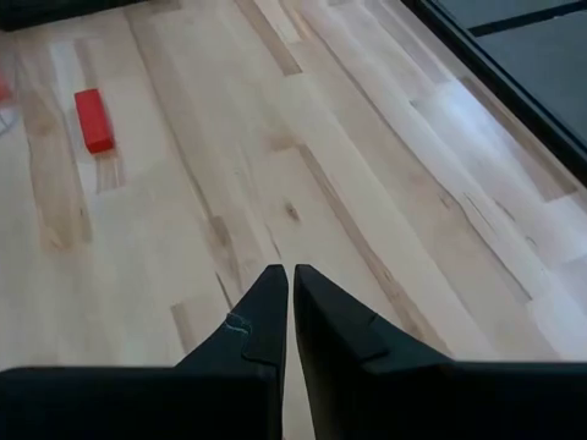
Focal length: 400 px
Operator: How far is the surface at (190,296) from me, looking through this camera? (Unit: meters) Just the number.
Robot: 0.317
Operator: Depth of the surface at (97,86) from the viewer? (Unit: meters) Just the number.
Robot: 0.423
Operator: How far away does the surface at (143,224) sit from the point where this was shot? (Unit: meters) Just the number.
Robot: 0.344
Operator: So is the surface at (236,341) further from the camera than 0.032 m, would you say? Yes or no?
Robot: Yes
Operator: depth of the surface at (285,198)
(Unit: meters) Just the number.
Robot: 0.371
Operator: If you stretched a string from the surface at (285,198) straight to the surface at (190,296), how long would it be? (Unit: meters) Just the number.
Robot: 0.124
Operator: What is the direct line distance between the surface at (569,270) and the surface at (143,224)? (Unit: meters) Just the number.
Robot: 0.372
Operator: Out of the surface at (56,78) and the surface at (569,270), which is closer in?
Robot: surface at (569,270)
